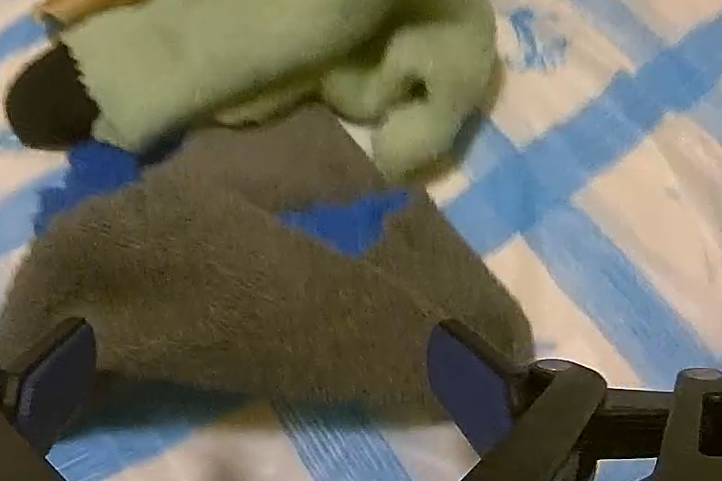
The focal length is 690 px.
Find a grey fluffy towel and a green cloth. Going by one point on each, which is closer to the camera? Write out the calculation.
Grey fluffy towel: at (190, 278), depth: about 20.0 cm
Green cloth: at (327, 6), depth: about 27.0 cm
Comparison: 20.0 < 27.0
Closer: grey fluffy towel
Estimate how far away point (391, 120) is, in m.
0.268
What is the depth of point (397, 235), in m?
0.232
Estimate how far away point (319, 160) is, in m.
0.265
